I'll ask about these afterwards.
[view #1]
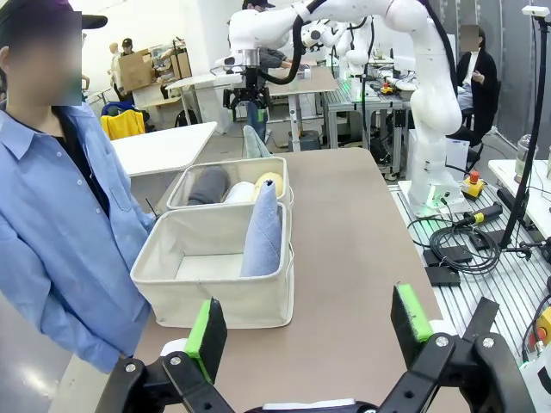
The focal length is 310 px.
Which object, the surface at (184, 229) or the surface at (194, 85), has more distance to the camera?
The surface at (194, 85).

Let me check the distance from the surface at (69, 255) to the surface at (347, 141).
10.0 feet.

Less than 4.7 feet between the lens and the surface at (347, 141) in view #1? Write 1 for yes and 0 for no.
0

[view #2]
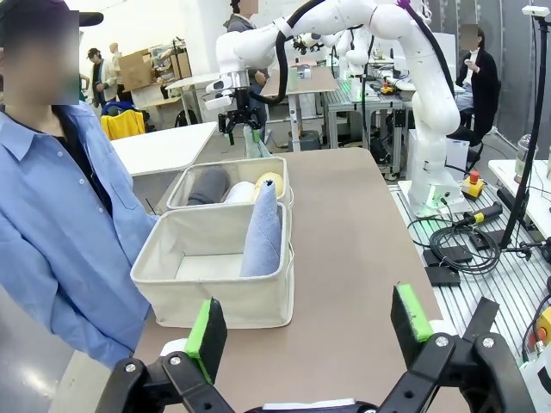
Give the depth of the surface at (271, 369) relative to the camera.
1.6 feet.

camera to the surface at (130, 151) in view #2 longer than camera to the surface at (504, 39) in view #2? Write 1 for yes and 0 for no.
0

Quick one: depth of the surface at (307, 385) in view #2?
1.5 feet.

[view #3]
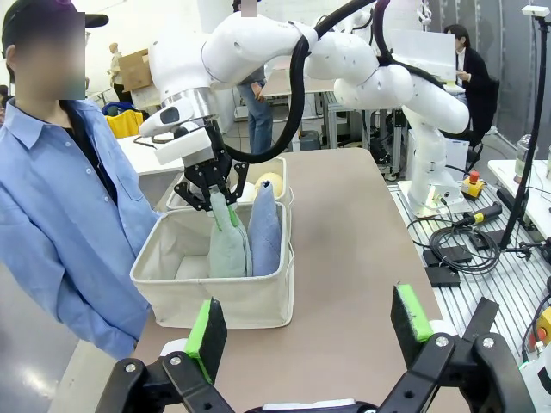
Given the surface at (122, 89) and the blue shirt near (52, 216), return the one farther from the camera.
The surface at (122, 89).

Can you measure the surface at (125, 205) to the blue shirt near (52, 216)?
0.7 feet.

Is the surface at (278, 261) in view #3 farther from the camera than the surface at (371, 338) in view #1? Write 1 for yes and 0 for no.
1

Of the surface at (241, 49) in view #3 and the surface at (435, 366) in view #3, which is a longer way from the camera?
The surface at (241, 49) in view #3.

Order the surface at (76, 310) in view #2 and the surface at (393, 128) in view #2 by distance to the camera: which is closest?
The surface at (76, 310) in view #2.

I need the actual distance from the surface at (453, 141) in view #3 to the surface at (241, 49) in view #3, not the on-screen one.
7.5 feet.

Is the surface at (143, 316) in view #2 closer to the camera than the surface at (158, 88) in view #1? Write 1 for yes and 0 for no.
1

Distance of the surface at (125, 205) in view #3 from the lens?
2.4 feet.

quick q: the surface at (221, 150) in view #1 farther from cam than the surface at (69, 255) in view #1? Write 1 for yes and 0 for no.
1

